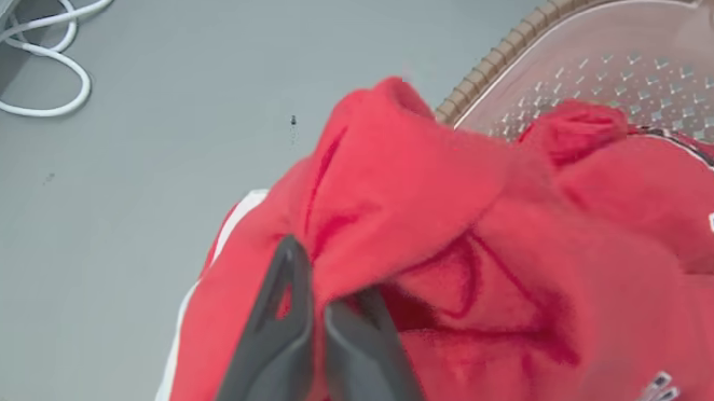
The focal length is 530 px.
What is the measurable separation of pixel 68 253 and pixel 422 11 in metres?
0.38

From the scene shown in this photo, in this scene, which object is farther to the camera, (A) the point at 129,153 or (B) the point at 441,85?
(A) the point at 129,153

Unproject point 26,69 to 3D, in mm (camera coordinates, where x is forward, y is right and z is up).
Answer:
(541, -348, 139)

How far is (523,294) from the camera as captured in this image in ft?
0.29

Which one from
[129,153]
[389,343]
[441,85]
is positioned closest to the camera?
[389,343]

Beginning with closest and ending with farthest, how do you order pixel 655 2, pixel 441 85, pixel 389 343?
pixel 389 343 < pixel 655 2 < pixel 441 85

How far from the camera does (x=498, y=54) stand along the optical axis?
0.25 meters

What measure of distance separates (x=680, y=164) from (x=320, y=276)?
0.23 m

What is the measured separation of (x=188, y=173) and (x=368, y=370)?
422mm

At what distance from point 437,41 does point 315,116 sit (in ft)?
0.38

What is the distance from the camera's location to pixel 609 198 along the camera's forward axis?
0.24 meters

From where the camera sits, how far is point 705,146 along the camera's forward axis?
0.28 m

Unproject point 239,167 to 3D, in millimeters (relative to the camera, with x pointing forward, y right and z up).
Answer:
(449, -100, 28)

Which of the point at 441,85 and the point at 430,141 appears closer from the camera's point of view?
the point at 430,141

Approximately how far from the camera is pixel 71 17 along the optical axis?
53.4 centimetres

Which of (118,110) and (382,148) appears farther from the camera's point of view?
(118,110)

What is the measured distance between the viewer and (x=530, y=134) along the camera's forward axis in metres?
0.28

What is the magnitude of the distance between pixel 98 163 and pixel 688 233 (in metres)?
0.46

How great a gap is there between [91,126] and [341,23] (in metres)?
0.26

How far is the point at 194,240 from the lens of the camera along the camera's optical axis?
1.444ft

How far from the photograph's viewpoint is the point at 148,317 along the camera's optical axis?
43.0cm

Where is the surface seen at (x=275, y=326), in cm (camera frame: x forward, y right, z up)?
(7.6, -1.2, -1.8)

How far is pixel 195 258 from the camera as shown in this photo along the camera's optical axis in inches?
17.12
